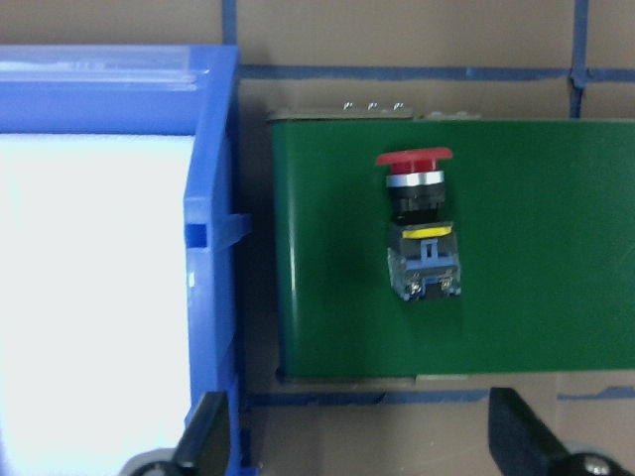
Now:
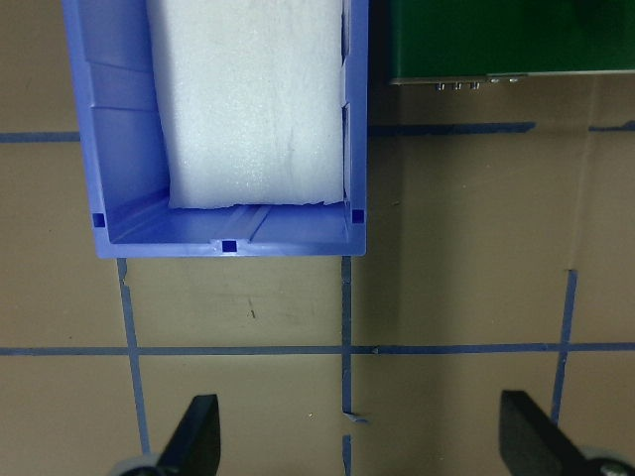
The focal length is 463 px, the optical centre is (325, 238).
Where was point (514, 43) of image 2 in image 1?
[449, 336]
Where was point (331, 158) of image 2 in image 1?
hidden
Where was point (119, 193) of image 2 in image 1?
out of view
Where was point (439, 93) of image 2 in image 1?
hidden
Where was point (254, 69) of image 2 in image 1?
[111, 341]
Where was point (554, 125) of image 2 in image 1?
hidden
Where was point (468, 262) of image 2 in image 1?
out of view
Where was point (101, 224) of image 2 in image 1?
out of view
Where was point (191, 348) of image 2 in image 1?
out of view
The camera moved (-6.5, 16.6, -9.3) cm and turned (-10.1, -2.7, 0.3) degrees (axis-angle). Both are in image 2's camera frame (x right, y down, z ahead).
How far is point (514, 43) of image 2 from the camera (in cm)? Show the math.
Same point in image 1: (449, 336)
Lens distortion: small
Corrected for the turn = (449, 336) rotated by (10.1, 2.7, -0.3) degrees = (470, 253)
Disparity in y = 253 - 43 = 210 px
Pixels from centre = 253 - 238 = 15 px
Depth = (focal length * move down - pixels from centre * move ahead) / disparity = (463 * 16.6 - 15 * (-9.3)) / 210 = (7685.8 - (-139.5)) / 210 = 7825.3 / 210 = 37.3 cm
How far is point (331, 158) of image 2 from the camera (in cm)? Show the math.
Same point in image 1: hidden, so can't triangulate
Estimated depth ≈ 43.6 cm
